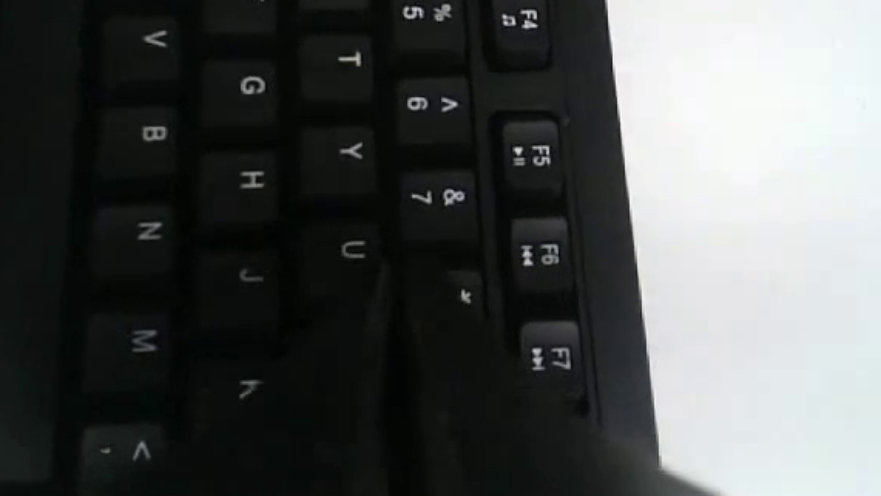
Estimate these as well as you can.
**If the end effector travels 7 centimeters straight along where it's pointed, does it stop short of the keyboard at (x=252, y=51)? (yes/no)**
no

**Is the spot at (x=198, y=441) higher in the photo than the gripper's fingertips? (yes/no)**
no

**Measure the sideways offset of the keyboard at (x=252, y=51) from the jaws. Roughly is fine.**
left by 3 centimeters

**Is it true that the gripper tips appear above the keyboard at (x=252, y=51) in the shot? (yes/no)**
no

